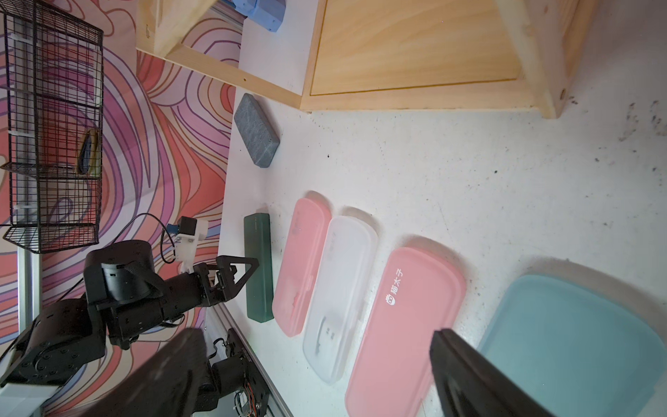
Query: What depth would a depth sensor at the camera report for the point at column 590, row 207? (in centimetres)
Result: Roughly 17.2 cm from the viewpoint.
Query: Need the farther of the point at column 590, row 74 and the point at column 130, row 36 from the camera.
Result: The point at column 130, row 36 is the farther one.
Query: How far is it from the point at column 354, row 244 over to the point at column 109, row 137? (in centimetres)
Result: roughly 60.1 cm
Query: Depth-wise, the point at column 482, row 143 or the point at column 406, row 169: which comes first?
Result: The point at column 482, row 143, I think.
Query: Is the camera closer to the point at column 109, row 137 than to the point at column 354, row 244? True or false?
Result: False
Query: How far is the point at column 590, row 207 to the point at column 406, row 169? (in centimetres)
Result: Roughly 14.2 cm.
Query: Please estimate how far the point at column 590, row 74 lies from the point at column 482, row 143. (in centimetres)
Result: I get 7.2 cm.
